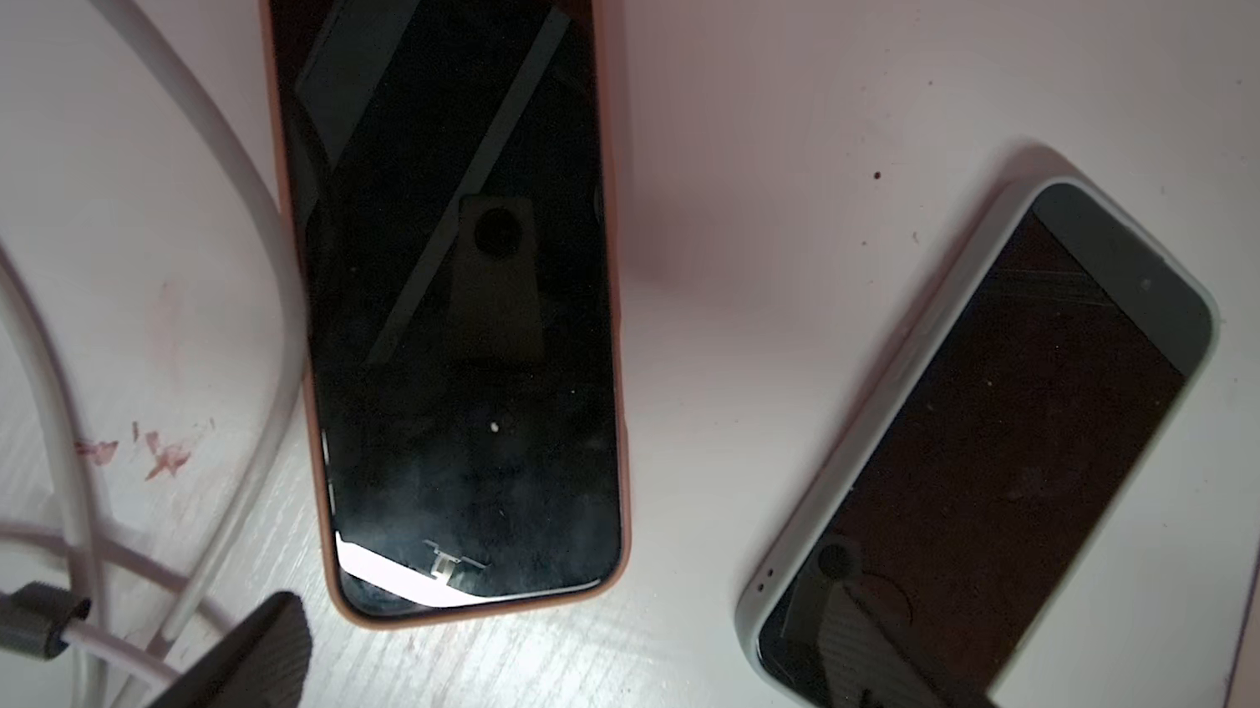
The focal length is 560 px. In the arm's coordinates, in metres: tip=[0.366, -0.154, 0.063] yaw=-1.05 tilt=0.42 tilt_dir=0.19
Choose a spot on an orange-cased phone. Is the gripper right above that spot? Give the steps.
Orange-cased phone: at (458, 285)
Going straight down, the gripper lands at: (542, 501)
Error right in the picture ≈ -0.019 m
Error up in the picture ≈ 0.050 m
Picture right, in the arm's axes = (cos(yaw), sin(yaw)) = (cos(-1.05), sin(-1.05)) = (0.498, -0.867)
Picture up, in the arm's axes = (-sin(yaw), cos(yaw)) = (0.867, 0.498)
Move = error right × picture right + error up × picture up = -0.019 × (0.498, -0.867) + 0.050 × (0.867, 0.498) = (0.034, 0.041) m
New position = tip + move = (0.366, -0.154) + (0.034, 0.041) = (0.400, -0.113) m
Length of the move = √(0.034² + 0.041²) = 0.053 m
Lined up (within 0.02 m)? 0.053 ≥ 0.02, so no
